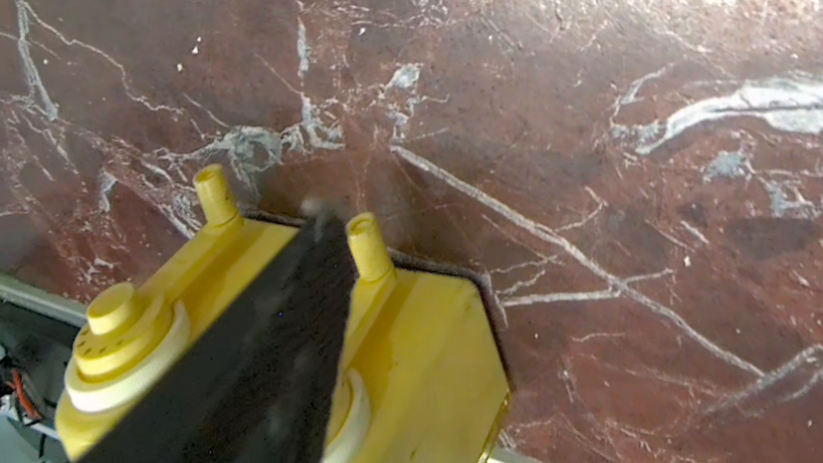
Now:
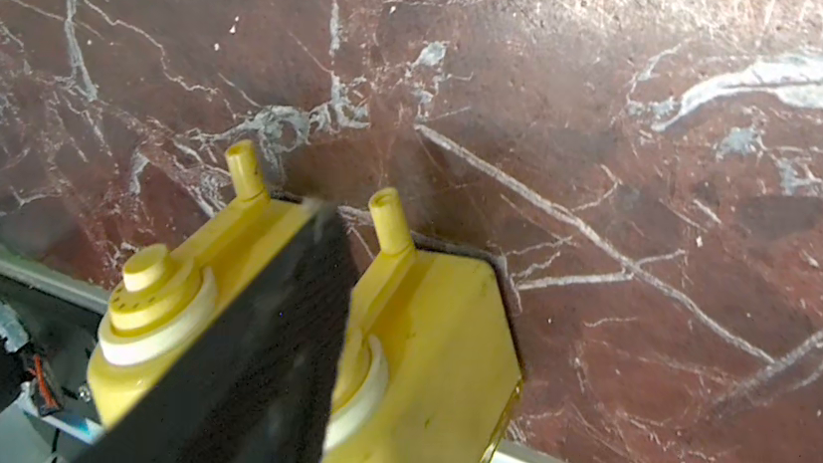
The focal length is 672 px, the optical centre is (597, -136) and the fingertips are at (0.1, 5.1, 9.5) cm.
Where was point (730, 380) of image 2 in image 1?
[720, 392]
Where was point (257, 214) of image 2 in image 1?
[230, 239]
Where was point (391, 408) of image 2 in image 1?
[376, 442]
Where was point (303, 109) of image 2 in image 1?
[273, 129]
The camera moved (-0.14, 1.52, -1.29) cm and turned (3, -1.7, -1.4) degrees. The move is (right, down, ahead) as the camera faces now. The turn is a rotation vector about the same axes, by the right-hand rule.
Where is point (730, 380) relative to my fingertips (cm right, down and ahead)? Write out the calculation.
Match in image 1: (720, 392)
Lens distortion: small
Without the rotation = (720, 392) rotated by (-3, 1.7, 1.4) degrees = (733, 458)
Shift in y = 458 − 380 = 78 px
Pixels from centre = 458 − (-136) = 594 px
Depth = (focal length × move down − pixels from centre × move ahead) / shift = (672 × 1.52 − 594 × (-1.29)) / 78 = (1021.44 − (-766.26)) / 78 = 1787.7 / 78 = 22.9 cm
Right of the camera ≈ 4.6 cm
Down from the camera ≈ 16.5 cm
From the fingertips = (right, down, depth) − fingertips = (4.6, 16.5, 22.9) − (0.1, 5.1, 9.5) = (4.5, 11.4, 13.4) cm
Would closing now pinch that exact spot? no
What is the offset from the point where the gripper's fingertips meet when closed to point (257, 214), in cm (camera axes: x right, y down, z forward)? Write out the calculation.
Match in image 1: (230, 239)
Lens distortion: small
Without the rotation = (230, 239) rotated by (-3, 1.7, 1.4) degrees = (235, 271)
Shift in y = 271 − 214 = 57 px
Pixels from centre = 271 − (-136) = 407 px
Depth = (focal length × move down − pixels from centre × move ahead) / shift = (672 × 1.52 − 407 × (-1.29)) / 57 = (1021.44 − (-525.03)) / 57 = 1546.47 / 57 = 27.1 cm
Right of the camera ≈ -13.8 cm
Down from the camera ≈ 13.2 cm
From the fingertips = (right, down, depth) − fingertips = (-13.8, 13.2, 27.1) − (0.1, 5.1, 9.5) = (-13.9, 8.1, 17.6) cm
Would closing now pinch that exact spot? no
